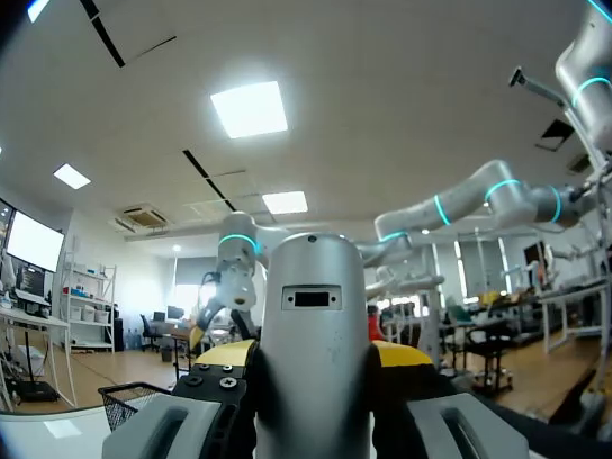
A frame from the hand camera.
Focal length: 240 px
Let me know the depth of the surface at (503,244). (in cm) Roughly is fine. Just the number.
389
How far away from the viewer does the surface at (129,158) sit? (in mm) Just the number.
2218
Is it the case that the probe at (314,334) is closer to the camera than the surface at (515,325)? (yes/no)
yes
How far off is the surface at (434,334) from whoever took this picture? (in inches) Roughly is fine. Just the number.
71
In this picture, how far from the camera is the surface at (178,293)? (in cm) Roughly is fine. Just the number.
502
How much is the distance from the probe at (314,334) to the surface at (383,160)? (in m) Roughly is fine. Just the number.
2.87
